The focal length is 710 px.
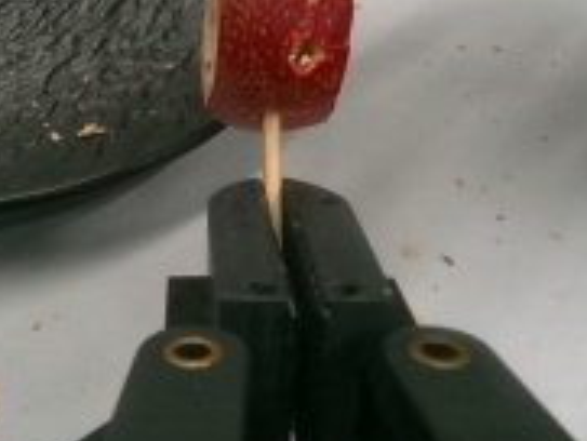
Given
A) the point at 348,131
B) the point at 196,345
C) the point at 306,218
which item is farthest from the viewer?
the point at 348,131

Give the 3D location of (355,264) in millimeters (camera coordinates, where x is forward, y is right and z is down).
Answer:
(85, 7, 5)

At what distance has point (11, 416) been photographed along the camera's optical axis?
0.14 metres

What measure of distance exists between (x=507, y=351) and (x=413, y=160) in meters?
0.06

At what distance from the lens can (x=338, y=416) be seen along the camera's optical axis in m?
0.08

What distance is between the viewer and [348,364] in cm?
7.8

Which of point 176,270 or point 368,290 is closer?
point 368,290

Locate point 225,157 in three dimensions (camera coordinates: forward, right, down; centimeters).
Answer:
(19.7, -2.0, -1.8)

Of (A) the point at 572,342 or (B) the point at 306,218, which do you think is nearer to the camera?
(B) the point at 306,218

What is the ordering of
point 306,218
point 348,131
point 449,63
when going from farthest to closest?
point 449,63 > point 348,131 > point 306,218

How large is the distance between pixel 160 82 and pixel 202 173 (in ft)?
0.09

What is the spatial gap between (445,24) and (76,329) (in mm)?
178

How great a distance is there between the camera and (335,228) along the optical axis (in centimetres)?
9.4

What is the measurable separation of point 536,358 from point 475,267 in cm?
2.7

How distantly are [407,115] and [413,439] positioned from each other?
169mm

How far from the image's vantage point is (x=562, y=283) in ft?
0.63

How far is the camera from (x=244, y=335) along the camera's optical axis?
0.259ft

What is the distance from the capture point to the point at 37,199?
0.480 ft

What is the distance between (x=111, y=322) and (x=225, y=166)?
58 millimetres

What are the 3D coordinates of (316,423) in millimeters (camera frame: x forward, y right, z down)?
(80, 2, 23)

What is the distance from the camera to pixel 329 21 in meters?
0.09

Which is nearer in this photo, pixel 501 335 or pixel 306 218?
pixel 306 218

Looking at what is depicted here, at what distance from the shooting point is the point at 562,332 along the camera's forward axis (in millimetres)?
180
